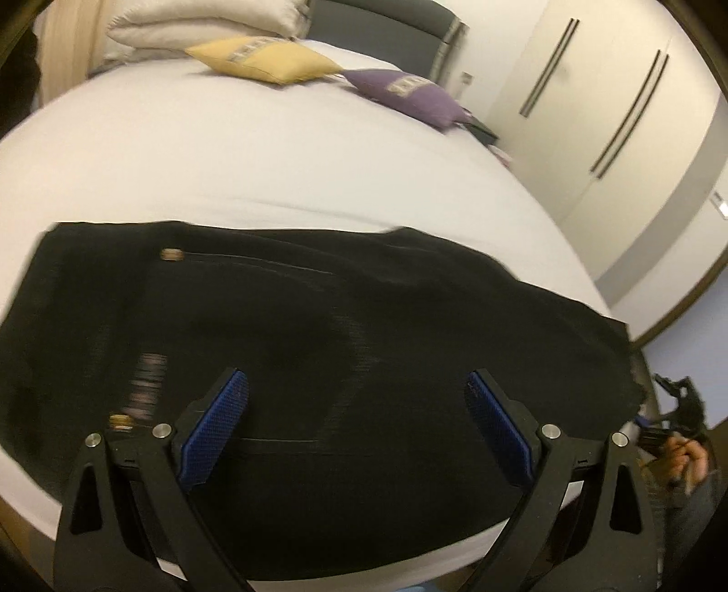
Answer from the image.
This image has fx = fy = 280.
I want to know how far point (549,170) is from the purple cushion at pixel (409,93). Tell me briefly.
Approximately 1.31 m.
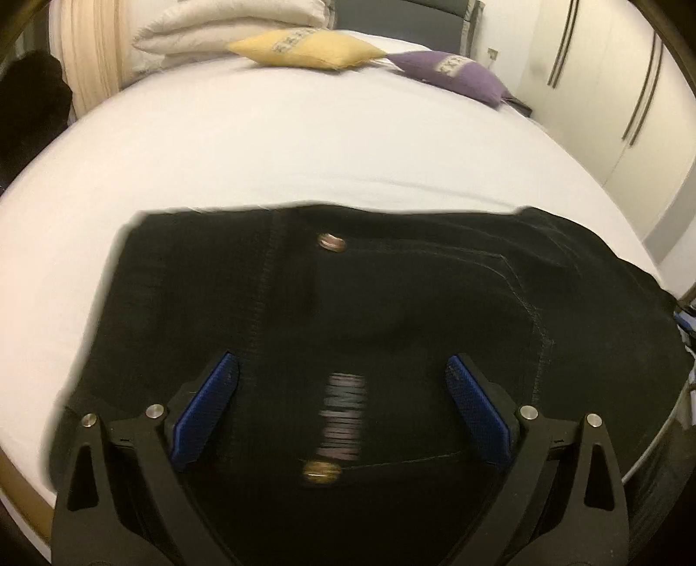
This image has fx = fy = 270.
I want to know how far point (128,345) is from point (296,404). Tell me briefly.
Approximately 0.09 m.
